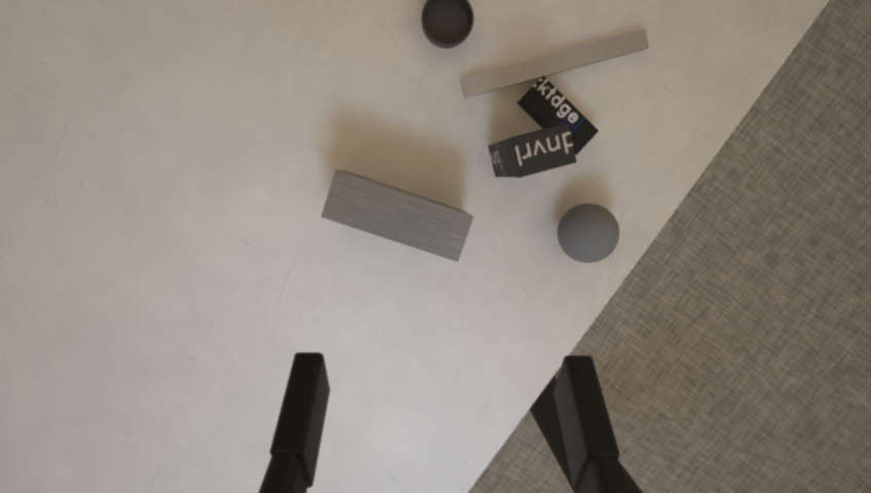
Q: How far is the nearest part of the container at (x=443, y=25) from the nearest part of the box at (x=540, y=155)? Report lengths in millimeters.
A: 66 mm
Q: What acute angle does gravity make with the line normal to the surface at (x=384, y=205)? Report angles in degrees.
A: 0 deg
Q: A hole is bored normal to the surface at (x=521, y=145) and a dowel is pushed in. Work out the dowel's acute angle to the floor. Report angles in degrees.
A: 89 deg
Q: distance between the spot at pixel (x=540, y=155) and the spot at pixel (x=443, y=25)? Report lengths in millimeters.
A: 124 mm
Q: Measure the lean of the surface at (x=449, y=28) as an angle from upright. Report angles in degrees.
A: 90 deg
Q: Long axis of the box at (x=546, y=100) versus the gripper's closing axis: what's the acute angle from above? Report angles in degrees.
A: 42 deg
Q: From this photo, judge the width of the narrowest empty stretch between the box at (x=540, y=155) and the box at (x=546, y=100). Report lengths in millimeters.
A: 7 mm
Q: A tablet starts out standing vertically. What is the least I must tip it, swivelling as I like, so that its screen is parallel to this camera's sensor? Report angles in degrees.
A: 81 deg
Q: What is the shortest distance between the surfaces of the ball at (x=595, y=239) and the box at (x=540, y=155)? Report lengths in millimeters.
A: 34 mm
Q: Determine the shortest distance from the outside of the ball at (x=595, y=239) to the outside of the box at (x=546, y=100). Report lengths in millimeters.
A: 32 mm
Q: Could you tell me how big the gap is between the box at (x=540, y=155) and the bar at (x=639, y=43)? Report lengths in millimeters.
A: 34 mm
